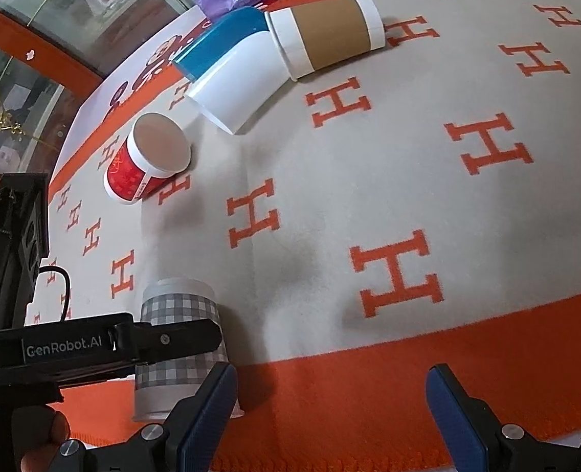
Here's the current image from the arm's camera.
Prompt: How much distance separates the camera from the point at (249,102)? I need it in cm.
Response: 25.6

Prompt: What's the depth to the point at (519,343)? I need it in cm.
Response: 12.9

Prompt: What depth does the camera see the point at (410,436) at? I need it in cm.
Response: 13.9

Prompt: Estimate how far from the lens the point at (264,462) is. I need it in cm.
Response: 17.3

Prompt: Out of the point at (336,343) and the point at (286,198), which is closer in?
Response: point at (336,343)

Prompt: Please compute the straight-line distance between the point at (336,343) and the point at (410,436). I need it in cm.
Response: 7.2

